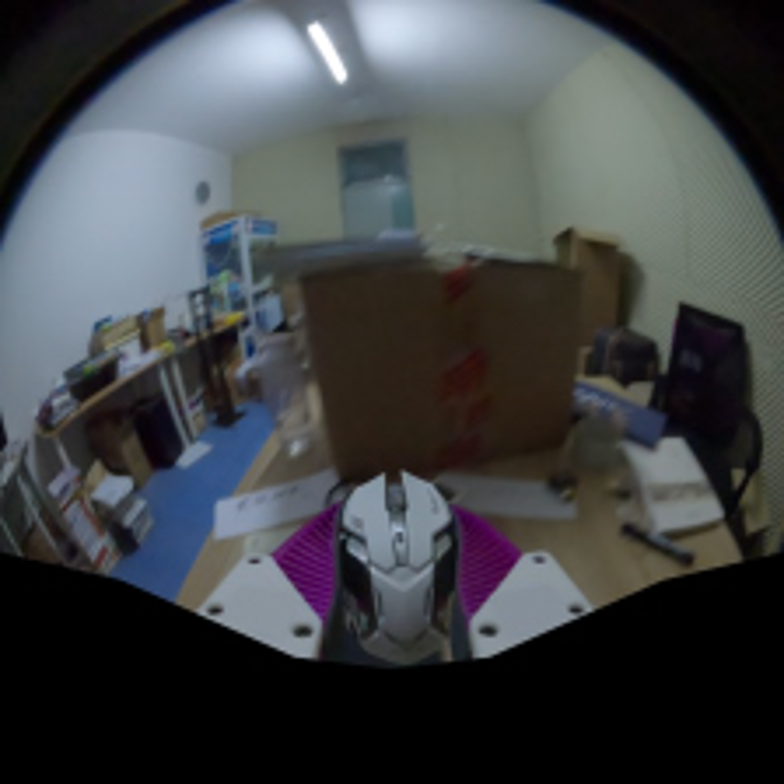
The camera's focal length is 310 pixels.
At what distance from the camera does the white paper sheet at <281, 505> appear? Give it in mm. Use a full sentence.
The white paper sheet at <281, 505> sits 429mm from the camera.

